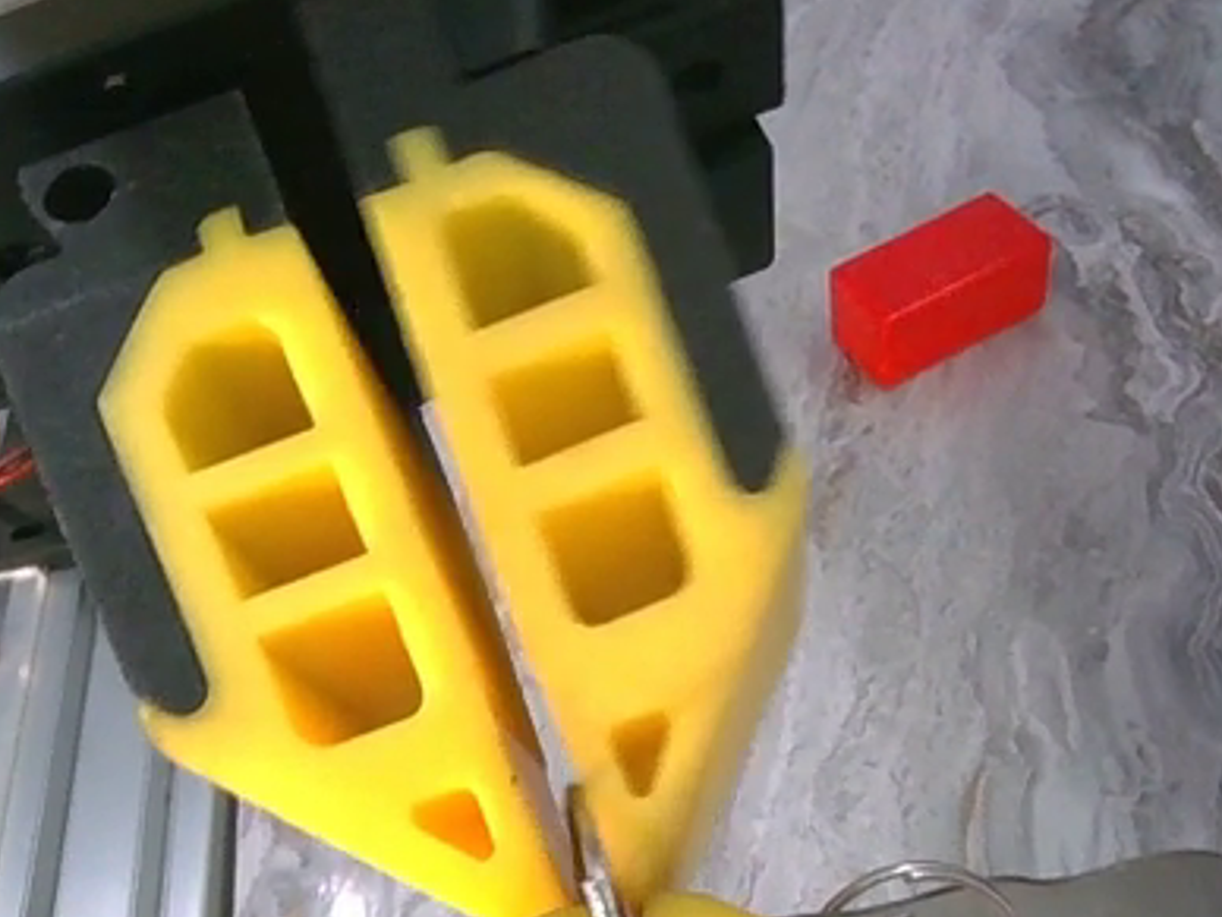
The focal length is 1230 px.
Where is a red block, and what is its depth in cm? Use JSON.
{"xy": [959, 278], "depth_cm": 35.7}
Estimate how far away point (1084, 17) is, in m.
0.474
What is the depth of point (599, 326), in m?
0.098
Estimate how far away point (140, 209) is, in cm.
10.4
